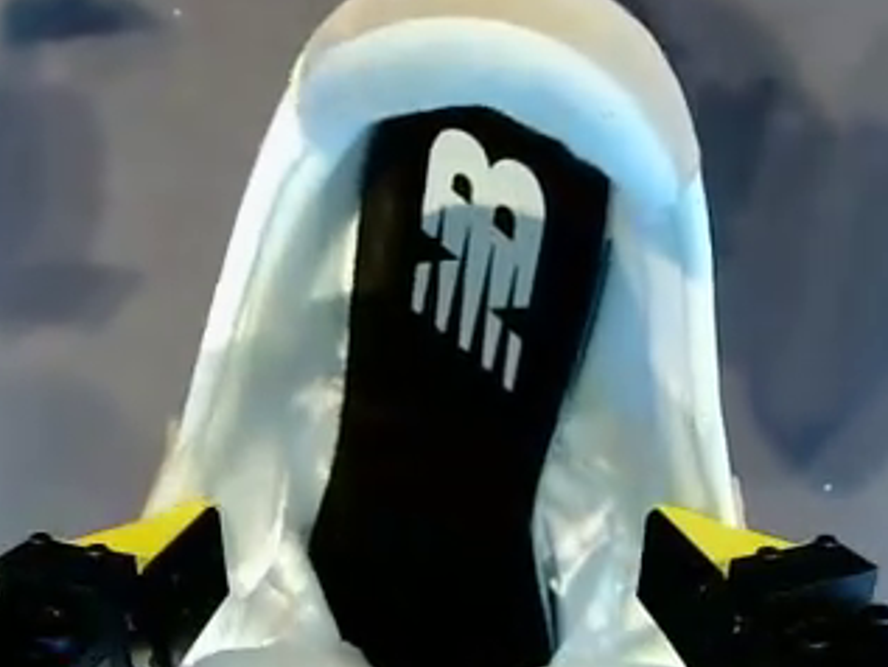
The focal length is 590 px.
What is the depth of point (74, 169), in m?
0.180
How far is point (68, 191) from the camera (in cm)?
18.2
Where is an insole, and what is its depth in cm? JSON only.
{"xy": [486, 214], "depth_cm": 13.3}
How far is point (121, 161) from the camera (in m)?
0.179
